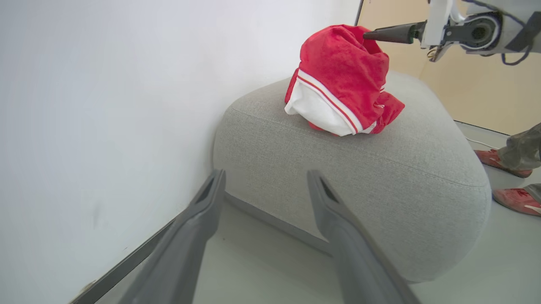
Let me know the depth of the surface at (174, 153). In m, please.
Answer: 0.455m
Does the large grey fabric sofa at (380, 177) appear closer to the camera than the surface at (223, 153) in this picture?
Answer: yes
